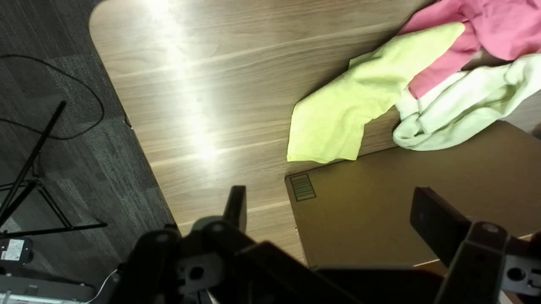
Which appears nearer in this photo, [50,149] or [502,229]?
[502,229]

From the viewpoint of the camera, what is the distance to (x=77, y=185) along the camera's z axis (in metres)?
1.478

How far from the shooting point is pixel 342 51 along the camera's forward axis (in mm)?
522

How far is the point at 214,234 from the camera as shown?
0.110 metres

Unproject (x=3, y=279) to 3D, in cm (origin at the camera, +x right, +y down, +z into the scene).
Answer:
(-138.2, 65.0, 159.5)

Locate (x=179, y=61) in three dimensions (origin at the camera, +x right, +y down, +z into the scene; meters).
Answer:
(-0.148, -0.149, 0.497)

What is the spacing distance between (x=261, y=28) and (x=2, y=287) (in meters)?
1.944

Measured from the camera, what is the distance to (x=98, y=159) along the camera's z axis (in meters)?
1.419

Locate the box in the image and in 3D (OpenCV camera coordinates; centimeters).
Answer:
(371, 219), at (16.1, 10.6, 50.1)

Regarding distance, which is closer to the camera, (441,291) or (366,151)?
(441,291)

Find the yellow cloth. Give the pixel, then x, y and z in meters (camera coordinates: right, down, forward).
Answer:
(351,105), at (0.139, -0.085, 0.541)

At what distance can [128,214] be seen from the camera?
160.9 cm

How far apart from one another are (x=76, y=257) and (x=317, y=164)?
1.701 m

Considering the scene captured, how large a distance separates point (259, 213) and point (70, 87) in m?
1.017

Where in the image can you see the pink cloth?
[503, 29]

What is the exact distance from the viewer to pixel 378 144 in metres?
0.636

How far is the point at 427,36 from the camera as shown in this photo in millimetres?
482

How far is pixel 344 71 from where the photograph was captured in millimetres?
541

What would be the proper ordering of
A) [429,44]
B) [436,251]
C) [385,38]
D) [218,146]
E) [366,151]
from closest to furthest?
[436,251] < [429,44] < [385,38] < [218,146] < [366,151]

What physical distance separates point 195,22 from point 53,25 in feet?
3.120
